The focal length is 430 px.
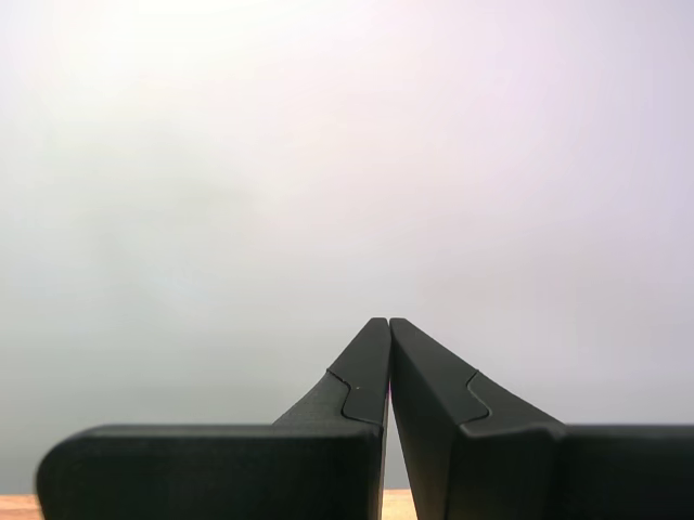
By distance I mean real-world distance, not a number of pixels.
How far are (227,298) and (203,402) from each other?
277 mm

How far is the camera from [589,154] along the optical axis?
850mm

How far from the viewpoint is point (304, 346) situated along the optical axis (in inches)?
38.11

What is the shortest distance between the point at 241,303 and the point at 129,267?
24.7 centimetres

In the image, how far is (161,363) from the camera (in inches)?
38.27

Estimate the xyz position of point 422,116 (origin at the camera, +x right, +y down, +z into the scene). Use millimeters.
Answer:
(132, -279, 829)

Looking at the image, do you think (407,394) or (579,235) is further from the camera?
(579,235)

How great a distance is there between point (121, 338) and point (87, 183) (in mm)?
345

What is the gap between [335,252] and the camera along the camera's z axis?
904mm

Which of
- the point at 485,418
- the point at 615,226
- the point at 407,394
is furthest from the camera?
the point at 615,226

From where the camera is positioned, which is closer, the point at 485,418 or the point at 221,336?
the point at 485,418

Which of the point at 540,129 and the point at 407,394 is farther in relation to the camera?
the point at 540,129

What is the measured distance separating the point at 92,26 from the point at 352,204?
0.58 m

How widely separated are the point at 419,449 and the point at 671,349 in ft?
3.78

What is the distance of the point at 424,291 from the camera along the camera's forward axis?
0.93 m

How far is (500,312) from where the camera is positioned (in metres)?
0.95

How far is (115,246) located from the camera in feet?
2.93

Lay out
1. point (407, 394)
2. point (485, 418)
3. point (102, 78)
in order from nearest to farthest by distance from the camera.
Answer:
point (485, 418) < point (407, 394) < point (102, 78)

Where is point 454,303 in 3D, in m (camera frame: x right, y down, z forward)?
(0.221, 0.097, 0.940)

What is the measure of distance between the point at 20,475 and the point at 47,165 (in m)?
0.78

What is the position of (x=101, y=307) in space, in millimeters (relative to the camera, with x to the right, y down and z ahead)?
(-553, 103, 929)

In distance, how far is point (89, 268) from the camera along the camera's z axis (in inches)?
35.57

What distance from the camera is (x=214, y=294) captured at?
927 millimetres
